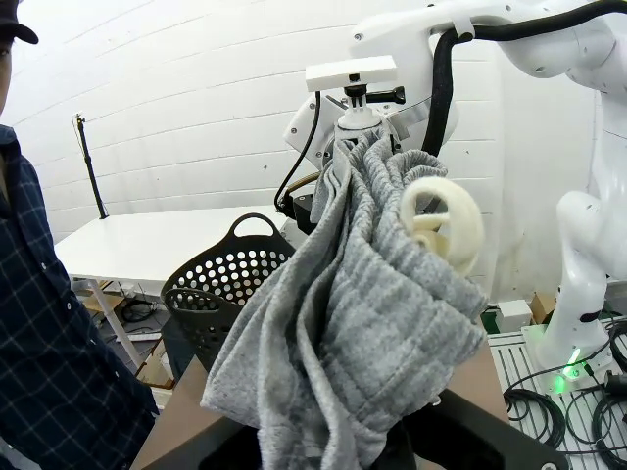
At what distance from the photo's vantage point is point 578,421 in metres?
0.511

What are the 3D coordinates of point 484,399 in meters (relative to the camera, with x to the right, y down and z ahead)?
(0.283, 0.264, 0.495)

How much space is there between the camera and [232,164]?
1.799m

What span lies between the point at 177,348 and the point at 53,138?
180.0cm

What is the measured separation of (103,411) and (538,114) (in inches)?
74.33

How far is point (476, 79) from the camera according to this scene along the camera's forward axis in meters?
1.399

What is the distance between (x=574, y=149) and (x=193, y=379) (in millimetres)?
1858

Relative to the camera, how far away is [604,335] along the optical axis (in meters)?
0.595

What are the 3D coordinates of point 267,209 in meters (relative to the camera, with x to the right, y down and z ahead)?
(-0.180, -0.120, 1.412)

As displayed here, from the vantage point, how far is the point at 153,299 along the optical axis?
227.7 cm

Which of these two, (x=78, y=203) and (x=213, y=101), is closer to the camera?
(x=213, y=101)

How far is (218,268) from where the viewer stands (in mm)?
685

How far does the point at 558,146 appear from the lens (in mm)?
1401

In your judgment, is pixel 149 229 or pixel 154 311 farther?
pixel 154 311

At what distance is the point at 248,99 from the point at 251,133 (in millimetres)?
177

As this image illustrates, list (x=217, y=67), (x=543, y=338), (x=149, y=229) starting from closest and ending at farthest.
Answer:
(x=543, y=338) < (x=149, y=229) < (x=217, y=67)

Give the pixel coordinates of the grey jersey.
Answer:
(362, 313)

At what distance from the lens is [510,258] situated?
1.687 meters
